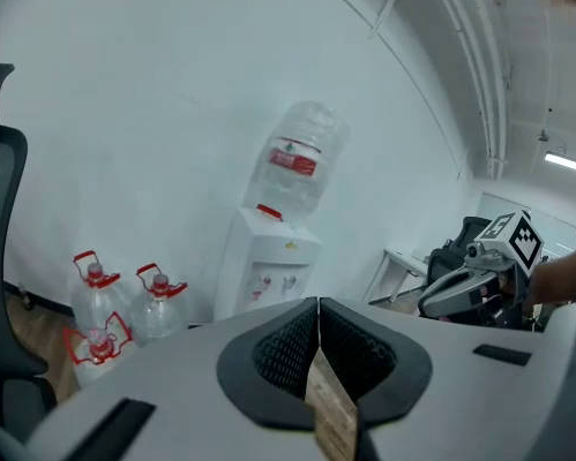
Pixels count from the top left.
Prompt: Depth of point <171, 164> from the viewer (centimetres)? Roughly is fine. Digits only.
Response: 60

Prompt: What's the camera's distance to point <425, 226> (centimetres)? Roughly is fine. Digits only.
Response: 179

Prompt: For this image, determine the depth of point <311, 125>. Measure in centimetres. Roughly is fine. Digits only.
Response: 52

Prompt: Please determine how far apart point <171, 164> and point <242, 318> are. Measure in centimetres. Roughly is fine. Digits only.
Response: 73

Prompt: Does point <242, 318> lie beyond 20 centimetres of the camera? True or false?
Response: False

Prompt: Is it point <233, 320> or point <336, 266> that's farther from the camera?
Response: point <336, 266>

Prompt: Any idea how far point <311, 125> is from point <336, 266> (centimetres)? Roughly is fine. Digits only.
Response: 103

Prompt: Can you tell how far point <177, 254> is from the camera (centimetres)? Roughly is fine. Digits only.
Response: 75

